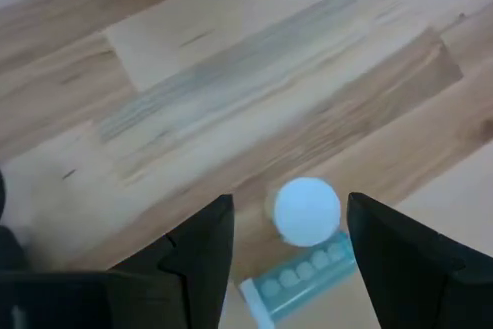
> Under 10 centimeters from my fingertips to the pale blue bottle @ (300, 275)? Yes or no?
Yes
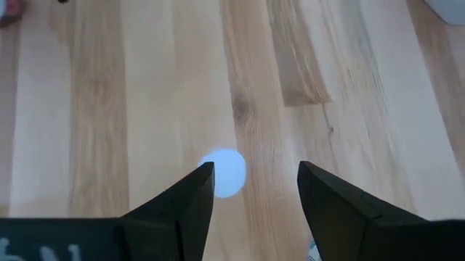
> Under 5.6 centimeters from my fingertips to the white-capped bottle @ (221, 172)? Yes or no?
Yes
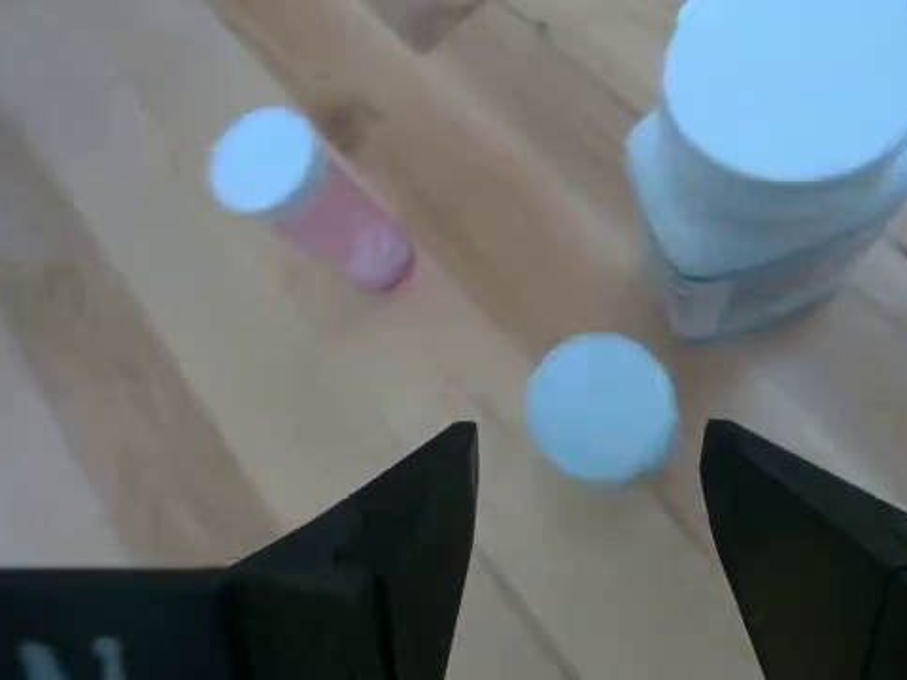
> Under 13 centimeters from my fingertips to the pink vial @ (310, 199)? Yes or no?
Yes
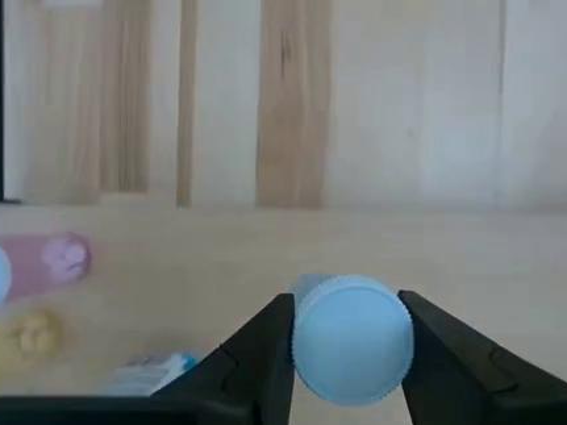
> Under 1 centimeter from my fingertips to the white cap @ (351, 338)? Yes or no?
No
